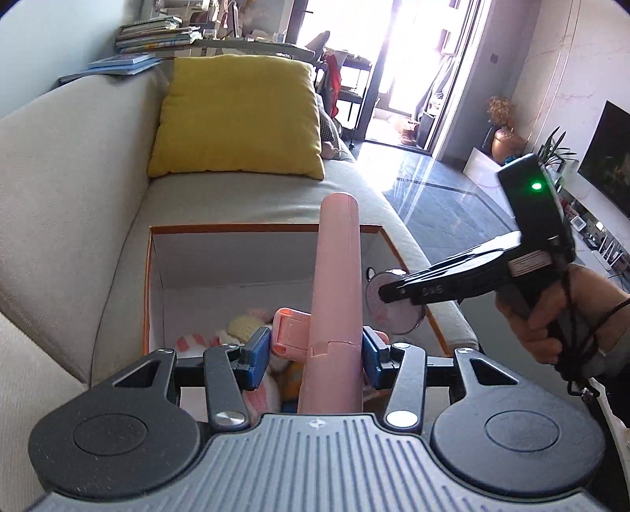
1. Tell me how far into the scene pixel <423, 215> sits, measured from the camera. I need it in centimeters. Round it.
165 centimeters.
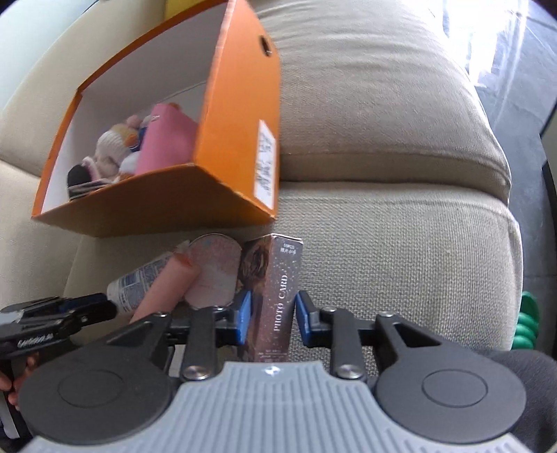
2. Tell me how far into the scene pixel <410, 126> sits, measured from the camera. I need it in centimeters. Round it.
21 centimeters.
